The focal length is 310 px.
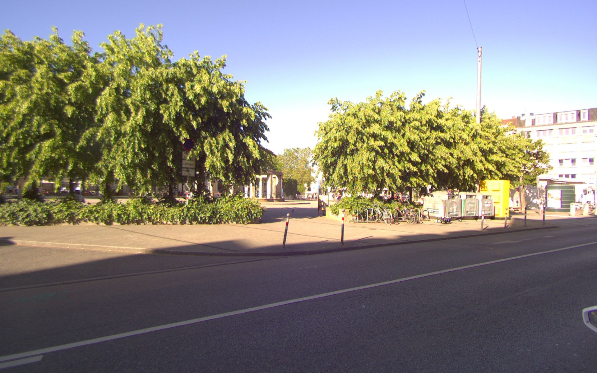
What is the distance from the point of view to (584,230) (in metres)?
13.6

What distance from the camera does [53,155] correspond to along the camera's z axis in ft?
38.9

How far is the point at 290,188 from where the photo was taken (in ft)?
241

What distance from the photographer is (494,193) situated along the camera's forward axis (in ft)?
64.2

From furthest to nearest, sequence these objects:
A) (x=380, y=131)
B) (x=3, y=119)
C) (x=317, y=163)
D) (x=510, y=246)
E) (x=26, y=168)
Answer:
1. (x=317, y=163)
2. (x=380, y=131)
3. (x=26, y=168)
4. (x=3, y=119)
5. (x=510, y=246)

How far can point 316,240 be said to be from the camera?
9879mm

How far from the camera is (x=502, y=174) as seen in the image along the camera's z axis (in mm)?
21092

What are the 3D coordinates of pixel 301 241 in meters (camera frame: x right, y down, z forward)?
(0.03, 1.59, 9.57)

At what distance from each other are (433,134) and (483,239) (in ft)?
27.0

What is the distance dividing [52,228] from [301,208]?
1577cm

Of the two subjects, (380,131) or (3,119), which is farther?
(380,131)

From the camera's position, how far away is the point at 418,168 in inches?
719

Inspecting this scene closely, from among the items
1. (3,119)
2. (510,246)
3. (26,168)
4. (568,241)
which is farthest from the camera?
(26,168)

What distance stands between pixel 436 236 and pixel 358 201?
17.2ft

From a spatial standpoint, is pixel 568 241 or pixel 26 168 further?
pixel 26 168

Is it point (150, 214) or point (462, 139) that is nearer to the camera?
point (150, 214)

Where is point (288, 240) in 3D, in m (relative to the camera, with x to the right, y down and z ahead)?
(-0.39, 1.57, 9.69)

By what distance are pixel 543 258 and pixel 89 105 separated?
50.1ft

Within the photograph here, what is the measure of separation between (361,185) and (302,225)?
4770 mm

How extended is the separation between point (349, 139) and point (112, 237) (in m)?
11.1

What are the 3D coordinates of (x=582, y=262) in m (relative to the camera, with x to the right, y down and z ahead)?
(6.18, 1.56, 6.72)

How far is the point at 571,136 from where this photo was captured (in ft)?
211

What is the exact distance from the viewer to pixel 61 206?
39.9ft
